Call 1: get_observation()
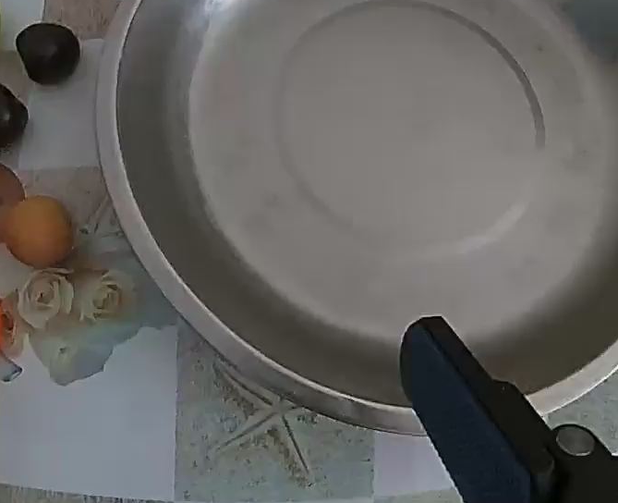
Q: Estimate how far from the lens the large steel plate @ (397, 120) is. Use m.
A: approximately 0.218 metres
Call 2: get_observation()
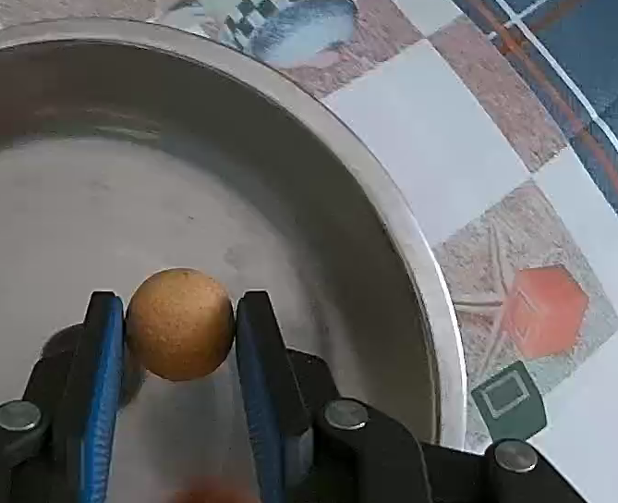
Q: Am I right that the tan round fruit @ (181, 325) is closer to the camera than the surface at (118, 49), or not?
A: yes
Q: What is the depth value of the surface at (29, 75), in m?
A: approximately 0.160 metres
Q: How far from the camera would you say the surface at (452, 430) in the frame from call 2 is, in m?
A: approximately 0.135 metres
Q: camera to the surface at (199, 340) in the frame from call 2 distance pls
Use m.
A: approximately 0.119 metres
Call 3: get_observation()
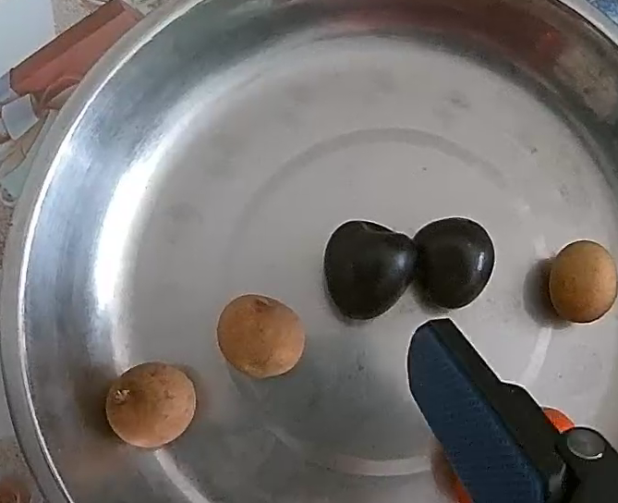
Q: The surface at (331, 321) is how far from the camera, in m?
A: approximately 0.182 metres
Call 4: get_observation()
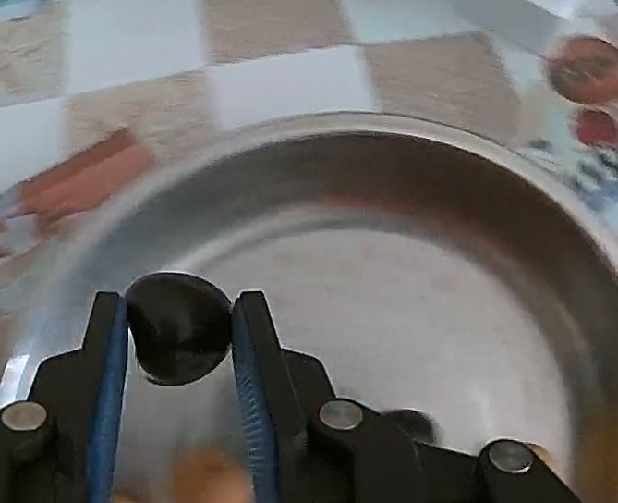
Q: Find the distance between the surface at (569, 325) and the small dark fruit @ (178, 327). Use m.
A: approximately 0.145 metres
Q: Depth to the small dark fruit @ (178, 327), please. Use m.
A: approximately 0.127 metres
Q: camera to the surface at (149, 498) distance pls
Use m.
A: approximately 0.184 metres
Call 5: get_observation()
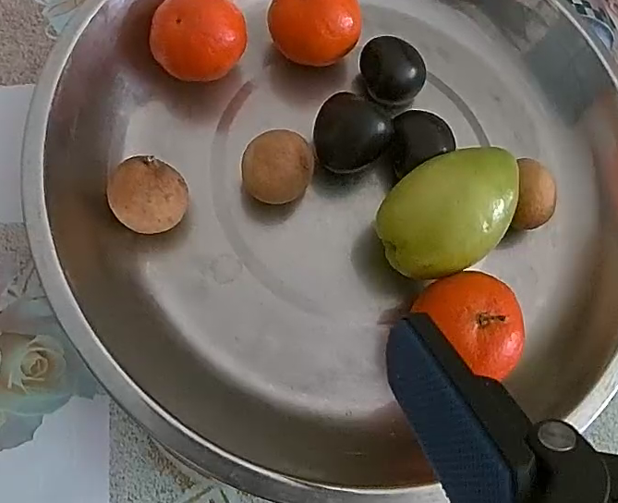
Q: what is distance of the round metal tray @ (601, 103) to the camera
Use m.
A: approximately 0.211 metres
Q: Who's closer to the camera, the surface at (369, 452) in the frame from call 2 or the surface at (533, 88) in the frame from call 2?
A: the surface at (369, 452) in the frame from call 2
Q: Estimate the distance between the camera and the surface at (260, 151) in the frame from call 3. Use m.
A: approximately 0.192 metres
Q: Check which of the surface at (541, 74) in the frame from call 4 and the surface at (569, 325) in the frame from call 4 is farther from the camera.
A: the surface at (541, 74) in the frame from call 4
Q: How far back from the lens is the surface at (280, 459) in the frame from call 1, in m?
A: approximately 0.183 metres
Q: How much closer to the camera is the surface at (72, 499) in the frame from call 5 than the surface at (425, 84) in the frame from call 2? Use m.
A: 0.028 metres
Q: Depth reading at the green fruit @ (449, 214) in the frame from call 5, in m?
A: approximately 0.172 metres
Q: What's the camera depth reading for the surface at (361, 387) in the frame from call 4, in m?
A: approximately 0.199 metres
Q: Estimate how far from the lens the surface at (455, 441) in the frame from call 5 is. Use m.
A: approximately 0.092 metres
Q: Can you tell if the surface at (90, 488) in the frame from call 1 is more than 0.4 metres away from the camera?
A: no
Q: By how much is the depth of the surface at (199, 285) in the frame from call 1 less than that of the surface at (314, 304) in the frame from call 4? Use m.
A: 0.037 metres
